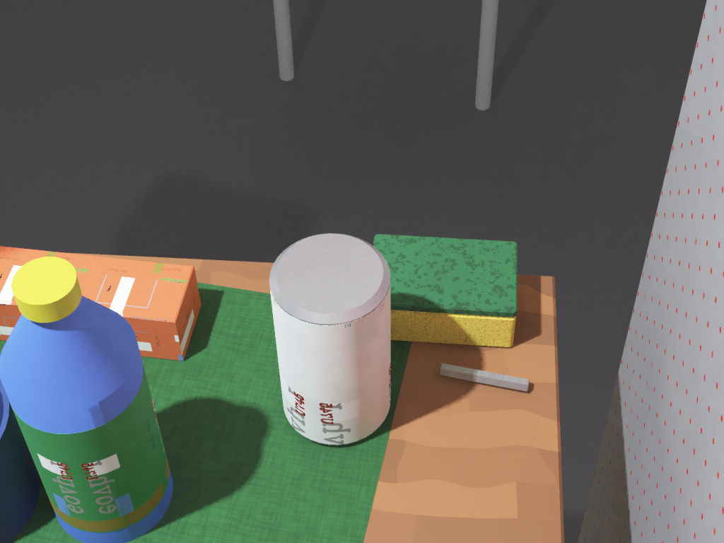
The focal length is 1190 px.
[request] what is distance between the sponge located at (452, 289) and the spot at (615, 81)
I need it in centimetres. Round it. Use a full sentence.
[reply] The straight-line distance between the sponge located at (452, 289) and the spot at (615, 81) is 161 cm.
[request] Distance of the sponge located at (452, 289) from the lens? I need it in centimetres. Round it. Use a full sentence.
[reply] From the lens, the sponge located at (452, 289) is about 75 cm away.
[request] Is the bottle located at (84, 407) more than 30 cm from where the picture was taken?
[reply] Yes
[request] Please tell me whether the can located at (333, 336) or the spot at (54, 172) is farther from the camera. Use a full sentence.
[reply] Between the can located at (333, 336) and the spot at (54, 172), the more distant from the lens is the spot at (54, 172).
